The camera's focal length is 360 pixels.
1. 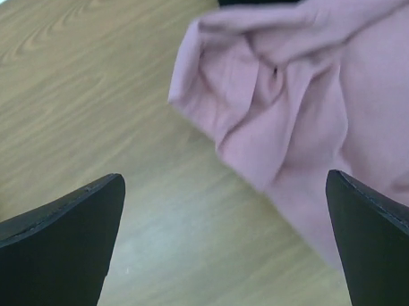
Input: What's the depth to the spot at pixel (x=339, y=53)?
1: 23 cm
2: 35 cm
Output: 1
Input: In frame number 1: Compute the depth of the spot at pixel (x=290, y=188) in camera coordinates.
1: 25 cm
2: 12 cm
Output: 1
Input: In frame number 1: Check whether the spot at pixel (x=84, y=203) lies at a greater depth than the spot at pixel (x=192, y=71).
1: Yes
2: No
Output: 2
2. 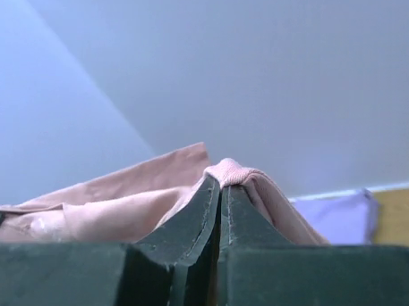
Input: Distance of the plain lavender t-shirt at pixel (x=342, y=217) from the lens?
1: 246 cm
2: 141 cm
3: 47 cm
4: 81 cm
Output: 4
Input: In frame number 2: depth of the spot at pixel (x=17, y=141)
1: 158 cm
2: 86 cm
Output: 2
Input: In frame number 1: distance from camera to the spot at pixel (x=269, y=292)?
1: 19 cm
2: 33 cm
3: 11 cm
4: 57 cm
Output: 2
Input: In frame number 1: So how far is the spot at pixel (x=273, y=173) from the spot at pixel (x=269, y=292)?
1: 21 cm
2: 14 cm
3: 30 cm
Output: 2
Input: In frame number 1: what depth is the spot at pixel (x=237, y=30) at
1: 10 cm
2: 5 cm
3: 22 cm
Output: 3
